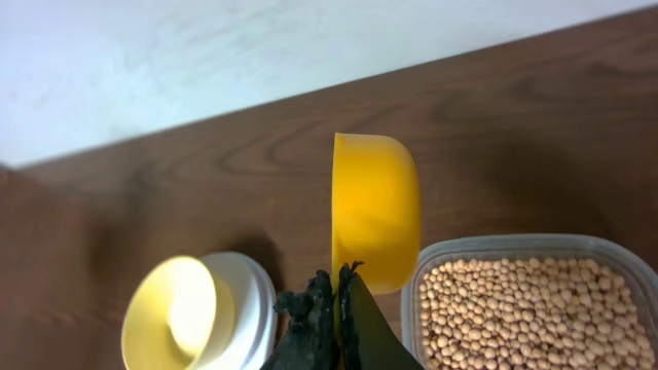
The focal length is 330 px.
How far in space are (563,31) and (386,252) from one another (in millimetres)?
444

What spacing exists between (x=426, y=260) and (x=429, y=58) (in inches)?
11.94

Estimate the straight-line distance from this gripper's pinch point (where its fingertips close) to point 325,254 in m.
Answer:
0.292

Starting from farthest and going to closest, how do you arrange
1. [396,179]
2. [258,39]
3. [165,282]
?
[258,39] > [165,282] > [396,179]

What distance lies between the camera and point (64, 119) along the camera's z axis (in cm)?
63.7

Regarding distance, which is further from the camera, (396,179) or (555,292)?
(555,292)

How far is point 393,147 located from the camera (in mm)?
125

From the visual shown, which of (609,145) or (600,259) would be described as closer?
(600,259)

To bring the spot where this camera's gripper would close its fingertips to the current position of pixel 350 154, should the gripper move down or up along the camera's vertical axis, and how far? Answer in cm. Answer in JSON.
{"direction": "up", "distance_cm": 4.5}

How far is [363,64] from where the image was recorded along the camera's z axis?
1.540 ft

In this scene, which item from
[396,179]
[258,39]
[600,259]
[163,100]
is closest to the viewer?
[396,179]

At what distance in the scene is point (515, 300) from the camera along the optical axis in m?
0.246

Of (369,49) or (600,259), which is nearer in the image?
(600,259)

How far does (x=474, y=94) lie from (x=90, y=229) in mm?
657

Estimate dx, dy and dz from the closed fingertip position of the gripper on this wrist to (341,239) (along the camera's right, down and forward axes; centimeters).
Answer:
(0.5, -1.7, 1.3)

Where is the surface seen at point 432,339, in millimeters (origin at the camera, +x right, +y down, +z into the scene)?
(81, 120, 253)

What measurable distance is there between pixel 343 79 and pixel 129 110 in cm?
39.3

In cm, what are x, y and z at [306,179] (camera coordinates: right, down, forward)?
(-2.5, -0.5, 44.5)

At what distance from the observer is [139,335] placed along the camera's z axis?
347 millimetres

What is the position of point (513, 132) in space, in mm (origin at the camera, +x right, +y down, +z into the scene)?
(205, -56, 362)

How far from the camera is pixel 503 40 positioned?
16.53 inches

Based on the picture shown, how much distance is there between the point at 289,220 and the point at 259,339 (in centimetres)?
14.4

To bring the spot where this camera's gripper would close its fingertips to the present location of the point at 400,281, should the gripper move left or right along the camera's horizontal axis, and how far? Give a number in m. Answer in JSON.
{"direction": "right", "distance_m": 0.026}

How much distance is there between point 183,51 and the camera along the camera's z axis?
1.536 feet

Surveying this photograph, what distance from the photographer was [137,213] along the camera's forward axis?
557mm

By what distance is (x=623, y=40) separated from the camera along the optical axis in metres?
0.365

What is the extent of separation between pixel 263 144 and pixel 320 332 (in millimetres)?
461
